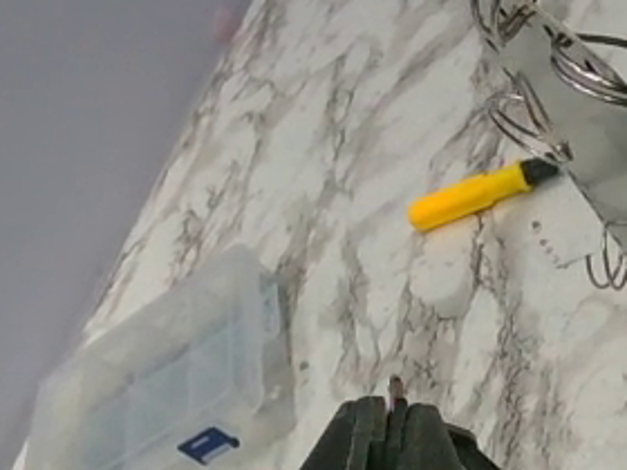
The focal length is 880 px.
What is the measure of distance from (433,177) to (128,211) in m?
0.353

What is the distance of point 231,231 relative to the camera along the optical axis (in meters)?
0.693

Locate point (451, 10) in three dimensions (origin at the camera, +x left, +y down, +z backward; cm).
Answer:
(-10.5, -16.8, -66.7)

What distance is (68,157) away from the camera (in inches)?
30.96

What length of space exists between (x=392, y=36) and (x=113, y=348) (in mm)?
318

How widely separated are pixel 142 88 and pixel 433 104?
33.7cm

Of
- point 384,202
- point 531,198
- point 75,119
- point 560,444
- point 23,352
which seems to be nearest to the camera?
point 560,444

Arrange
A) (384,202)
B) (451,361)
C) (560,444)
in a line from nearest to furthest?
(560,444) < (451,361) < (384,202)

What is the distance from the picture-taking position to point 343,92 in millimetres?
705

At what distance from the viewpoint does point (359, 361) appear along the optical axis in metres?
0.511

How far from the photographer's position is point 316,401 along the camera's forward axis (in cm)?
51.6

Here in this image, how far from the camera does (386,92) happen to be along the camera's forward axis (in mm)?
662

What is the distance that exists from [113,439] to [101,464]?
0.016m

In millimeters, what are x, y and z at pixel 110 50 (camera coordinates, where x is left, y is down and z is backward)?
(176, -162, -828)

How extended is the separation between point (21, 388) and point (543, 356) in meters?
0.472

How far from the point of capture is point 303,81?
0.758 metres

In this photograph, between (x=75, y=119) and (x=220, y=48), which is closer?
(x=75, y=119)

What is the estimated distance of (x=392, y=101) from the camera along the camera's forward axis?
2.128 feet

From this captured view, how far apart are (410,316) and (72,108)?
1.374 feet

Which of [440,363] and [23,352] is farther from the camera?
[23,352]

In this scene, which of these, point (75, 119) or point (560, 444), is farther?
point (75, 119)

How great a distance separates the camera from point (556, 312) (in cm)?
43.3

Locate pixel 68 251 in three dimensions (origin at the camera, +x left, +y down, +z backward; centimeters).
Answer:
(20.4, 1.6, -77.8)
